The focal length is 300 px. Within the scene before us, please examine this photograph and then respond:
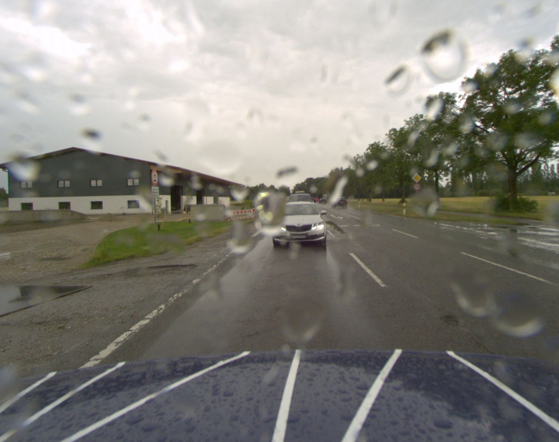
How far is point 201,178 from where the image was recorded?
2805 inches

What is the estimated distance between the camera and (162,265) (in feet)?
28.7

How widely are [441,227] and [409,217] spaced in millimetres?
7424

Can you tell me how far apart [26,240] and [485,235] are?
81.7 ft

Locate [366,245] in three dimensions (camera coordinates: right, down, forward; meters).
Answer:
(2.86, 0.80, 9.51)

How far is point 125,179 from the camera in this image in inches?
1875

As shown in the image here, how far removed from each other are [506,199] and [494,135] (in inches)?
273

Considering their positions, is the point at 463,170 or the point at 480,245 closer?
the point at 480,245

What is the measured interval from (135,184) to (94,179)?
20.9ft

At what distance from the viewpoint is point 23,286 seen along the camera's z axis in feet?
26.3

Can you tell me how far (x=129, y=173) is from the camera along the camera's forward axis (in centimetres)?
4757

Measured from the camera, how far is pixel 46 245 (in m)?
16.9

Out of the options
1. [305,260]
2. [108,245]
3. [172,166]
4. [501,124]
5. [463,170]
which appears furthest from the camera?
[172,166]

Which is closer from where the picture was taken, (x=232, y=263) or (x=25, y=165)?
(x=232, y=263)

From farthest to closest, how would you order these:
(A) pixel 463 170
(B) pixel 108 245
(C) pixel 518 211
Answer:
(A) pixel 463 170 → (C) pixel 518 211 → (B) pixel 108 245

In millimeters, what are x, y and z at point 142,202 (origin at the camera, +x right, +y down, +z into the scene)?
(-21187, -3060, 47786)

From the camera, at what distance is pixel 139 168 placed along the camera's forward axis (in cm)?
4743

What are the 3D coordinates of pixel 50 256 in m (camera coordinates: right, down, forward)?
(-9.66, 1.45, 13.37)

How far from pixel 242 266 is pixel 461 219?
16.4m

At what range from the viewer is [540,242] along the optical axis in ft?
32.5

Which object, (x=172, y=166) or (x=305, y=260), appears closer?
(x=305, y=260)

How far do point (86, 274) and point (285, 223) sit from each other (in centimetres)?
572

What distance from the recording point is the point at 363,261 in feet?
24.5
